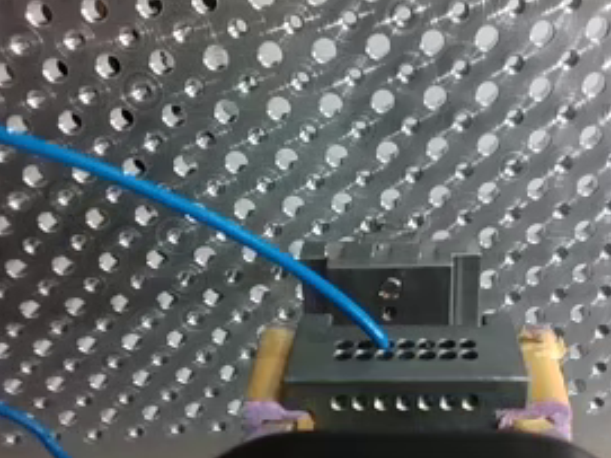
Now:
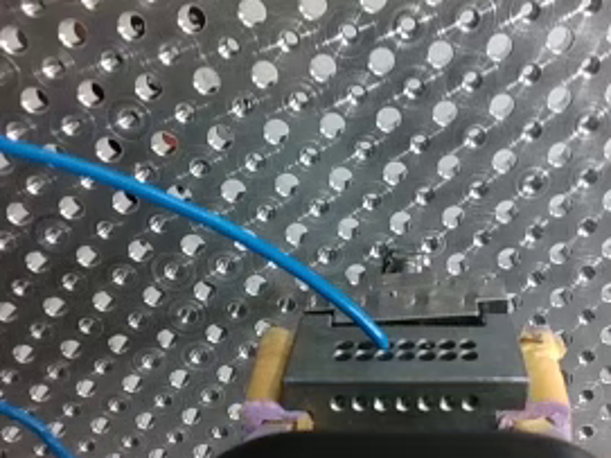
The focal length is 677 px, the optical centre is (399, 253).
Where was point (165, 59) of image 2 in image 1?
[179, 37]
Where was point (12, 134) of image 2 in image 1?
[32, 102]
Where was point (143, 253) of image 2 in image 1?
[148, 218]
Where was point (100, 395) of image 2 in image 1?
[100, 352]
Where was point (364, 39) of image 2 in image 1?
[362, 25]
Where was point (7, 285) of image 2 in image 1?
[19, 243]
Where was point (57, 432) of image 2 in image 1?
[57, 386]
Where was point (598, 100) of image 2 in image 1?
[576, 91]
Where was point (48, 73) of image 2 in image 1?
[69, 45]
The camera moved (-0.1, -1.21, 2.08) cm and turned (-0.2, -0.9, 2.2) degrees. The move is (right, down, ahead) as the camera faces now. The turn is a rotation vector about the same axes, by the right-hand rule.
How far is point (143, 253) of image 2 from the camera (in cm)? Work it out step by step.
In image 1: (148, 218)
Lens distortion: small
Without the rotation = (148, 218) rotated by (0.2, 0.9, -2.2) degrees = (159, 225)
Shift in y = 225 - 253 = -28 px
Pixels from centre = 225 - 253 = -28 px
Depth = (focal length * move down - pixels from centre * move ahead) / shift = (677 * (-1.21) - (-28) * 2.08) / (-28) = (-819.17 - (-58.24)) / (-28) = -760.93 / (-28) = 27.2 cm
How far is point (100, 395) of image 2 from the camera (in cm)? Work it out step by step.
In image 1: (100, 352)
Lens distortion: small
Without the rotation = (100, 352) rotated by (0.2, 0.9, -2.2) degrees = (117, 360)
Shift in y = 360 - 395 = -35 px
Pixels from centre = 360 - 253 = 107 px
Depth = (focal length * move down - pixels from centre * move ahead) / shift = (677 * (-1.21) - 107 * 2.08) / (-35) = (-819.17 - 222.56) / (-35) = -1041.73 / (-35) = 29.8 cm
